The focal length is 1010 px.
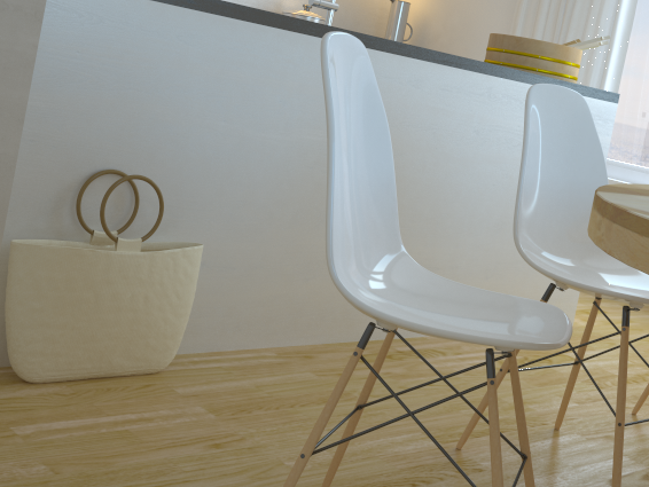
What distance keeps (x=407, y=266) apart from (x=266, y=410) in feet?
2.33

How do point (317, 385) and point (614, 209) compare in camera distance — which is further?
point (317, 385)

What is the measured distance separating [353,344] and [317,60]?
914 millimetres

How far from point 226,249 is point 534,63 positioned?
1.56 metres

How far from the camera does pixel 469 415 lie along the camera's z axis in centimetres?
274

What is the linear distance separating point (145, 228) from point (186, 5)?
22.7 inches

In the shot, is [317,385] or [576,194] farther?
[317,385]

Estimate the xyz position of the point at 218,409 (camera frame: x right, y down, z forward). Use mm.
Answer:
(-243, 382, 2469)

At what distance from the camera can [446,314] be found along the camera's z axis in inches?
71.3

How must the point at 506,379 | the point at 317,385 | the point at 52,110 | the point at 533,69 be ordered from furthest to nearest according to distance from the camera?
the point at 533,69, the point at 506,379, the point at 317,385, the point at 52,110

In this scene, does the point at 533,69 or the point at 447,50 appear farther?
the point at 447,50

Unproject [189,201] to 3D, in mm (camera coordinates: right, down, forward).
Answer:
(-352, -114, 2717)

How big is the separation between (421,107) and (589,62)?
87.5 inches

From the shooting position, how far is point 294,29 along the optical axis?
2788 mm

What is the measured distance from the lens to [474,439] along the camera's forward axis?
2.56 m

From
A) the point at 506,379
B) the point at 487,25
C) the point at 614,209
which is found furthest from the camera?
the point at 487,25

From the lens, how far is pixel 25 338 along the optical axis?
238 cm

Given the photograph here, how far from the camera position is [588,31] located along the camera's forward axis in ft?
16.7

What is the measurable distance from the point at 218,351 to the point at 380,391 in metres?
0.47

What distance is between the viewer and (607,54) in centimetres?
506

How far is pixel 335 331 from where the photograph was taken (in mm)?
3194

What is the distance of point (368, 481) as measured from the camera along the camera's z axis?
2.20m

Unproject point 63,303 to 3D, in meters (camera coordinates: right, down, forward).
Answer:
(-0.59, 0.13, 2.40)
